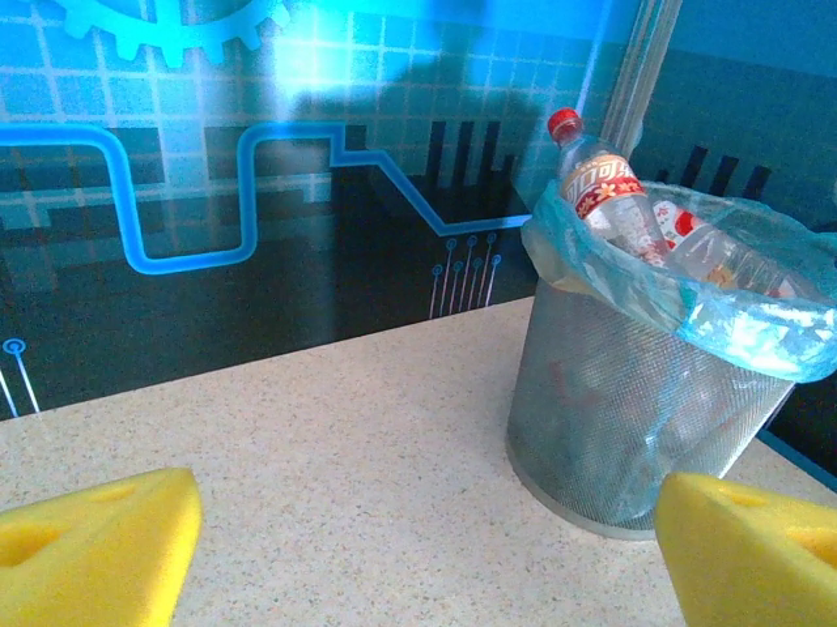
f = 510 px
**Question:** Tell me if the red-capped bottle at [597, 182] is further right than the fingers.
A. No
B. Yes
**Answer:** B

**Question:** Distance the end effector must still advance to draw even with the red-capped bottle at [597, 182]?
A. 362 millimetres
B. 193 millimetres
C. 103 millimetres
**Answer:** A

